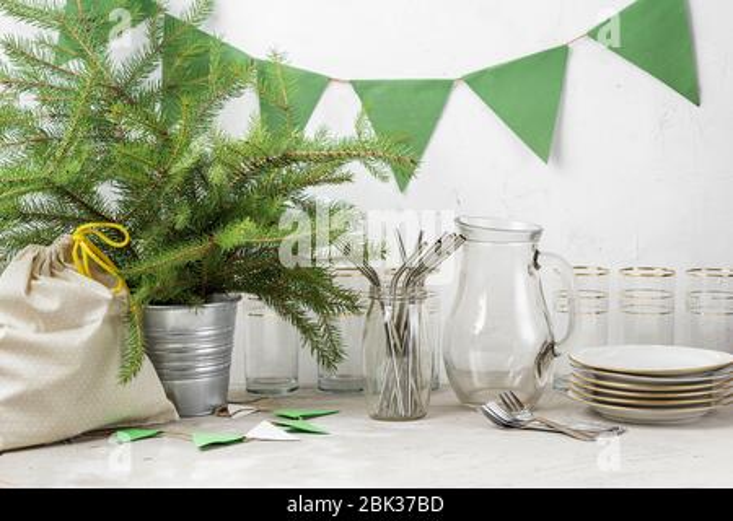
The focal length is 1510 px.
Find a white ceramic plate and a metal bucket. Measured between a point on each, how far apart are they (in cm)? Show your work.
White ceramic plate: at (645, 412), depth ≈ 174.0 cm
Metal bucket: at (193, 352), depth ≈ 177.2 cm
Offset across the image ≈ 53.0 cm
Depth offset = 177.2 − 174.0 = 3.2 cm
Total distance = √(offset across the image² + depth offset²) = √(53.0² + 3.2²) = 53.1 cm
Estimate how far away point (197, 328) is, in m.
1.77
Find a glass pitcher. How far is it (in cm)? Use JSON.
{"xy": [504, 313], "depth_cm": 183.2}
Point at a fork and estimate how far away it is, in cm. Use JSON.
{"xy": [528, 425], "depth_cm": 174.8}
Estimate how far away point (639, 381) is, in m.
1.74
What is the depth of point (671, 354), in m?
1.84
